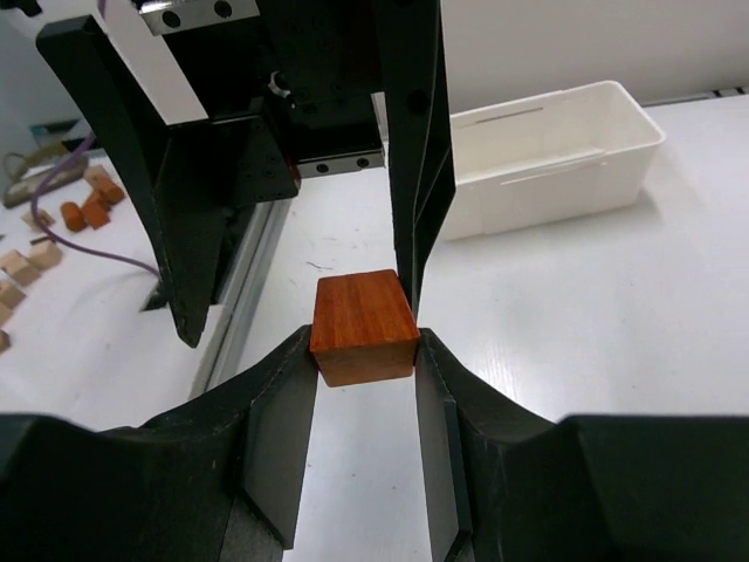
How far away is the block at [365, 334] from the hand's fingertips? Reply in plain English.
Looks like 1.5 cm.

